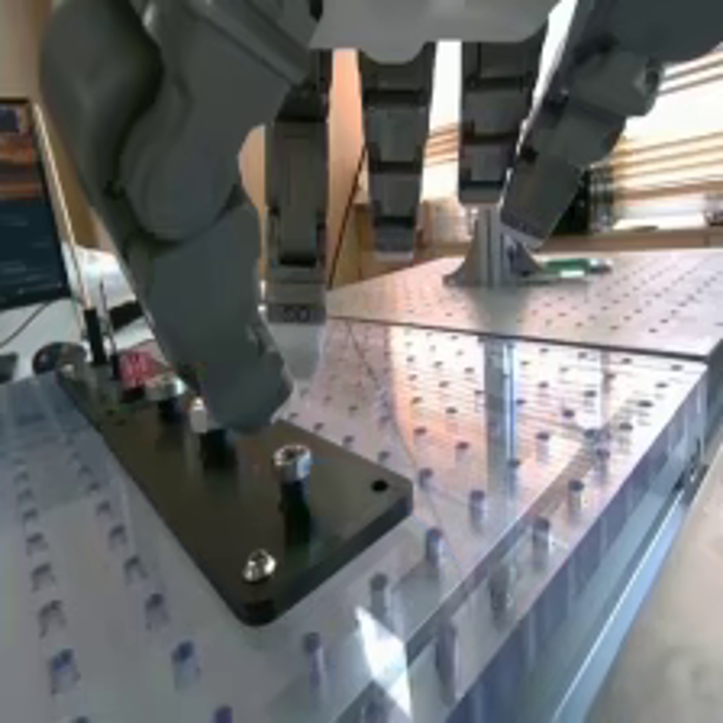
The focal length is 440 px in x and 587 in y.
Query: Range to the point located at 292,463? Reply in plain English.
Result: The camera sees the point located at 292,463 at a depth of 15.1 centimetres.
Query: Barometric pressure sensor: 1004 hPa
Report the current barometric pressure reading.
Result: 1004 hPa
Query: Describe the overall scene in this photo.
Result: A dark grey robotic hand reaches down over a black rectangular plate with metal screws standing in it. The plate rests on a clear sheet with a grid of holes, and a similar perforated surface continues behind it. Part of a screen is visible on the left, and bright light comes through slatted blinds in the background.
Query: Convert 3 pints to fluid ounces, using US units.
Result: Three US pints equal 48 US fluid ounces.
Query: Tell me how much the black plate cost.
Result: Can't tell from the photo.
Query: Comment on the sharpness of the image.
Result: Somewhat soft and low in resolution.
